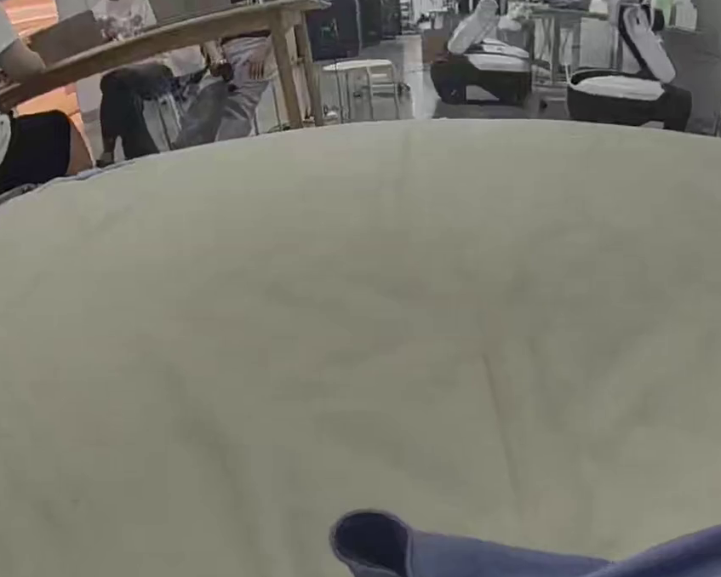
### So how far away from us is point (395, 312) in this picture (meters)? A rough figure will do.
Around 0.30 m.

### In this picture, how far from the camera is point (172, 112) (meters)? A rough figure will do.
Around 2.42 m.

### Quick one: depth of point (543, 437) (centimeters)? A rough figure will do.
Around 20 cm.

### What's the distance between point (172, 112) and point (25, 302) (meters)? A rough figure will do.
Around 2.33 m.

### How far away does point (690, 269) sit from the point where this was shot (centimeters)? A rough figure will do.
Around 32 cm.

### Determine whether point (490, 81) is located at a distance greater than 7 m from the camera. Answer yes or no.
No.

